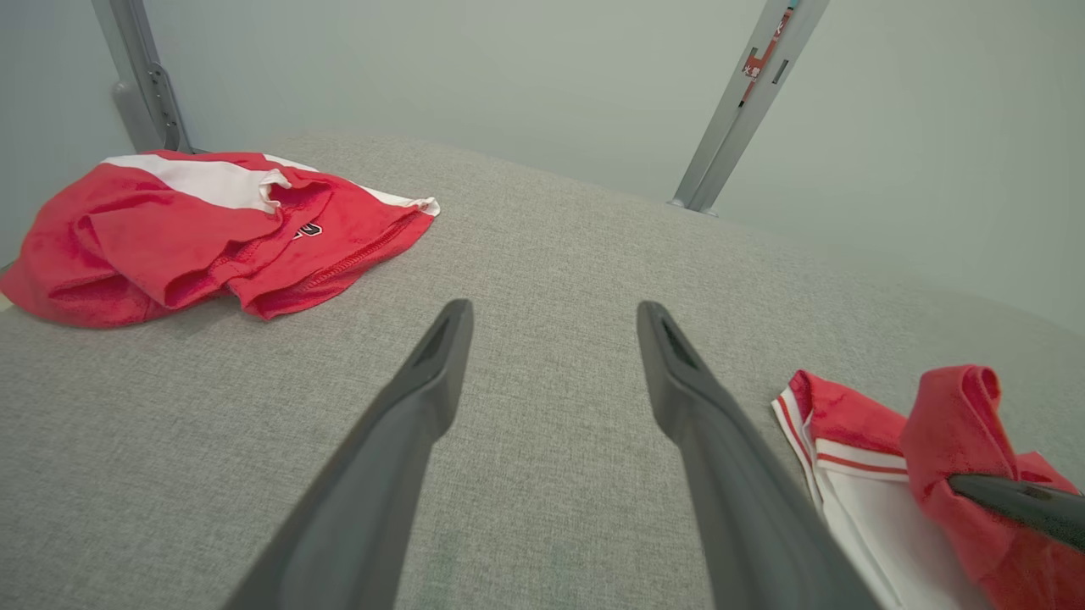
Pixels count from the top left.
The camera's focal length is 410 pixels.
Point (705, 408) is 14.6 cm above the tabletop.
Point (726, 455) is 14.8 cm above the tabletop.
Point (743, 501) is 14.9 cm above the tabletop.
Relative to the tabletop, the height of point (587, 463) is 0.0 cm.
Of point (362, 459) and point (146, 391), point (362, 459) is higher.
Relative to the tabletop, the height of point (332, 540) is 13.8 cm.
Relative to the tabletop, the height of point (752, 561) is 15.0 cm.
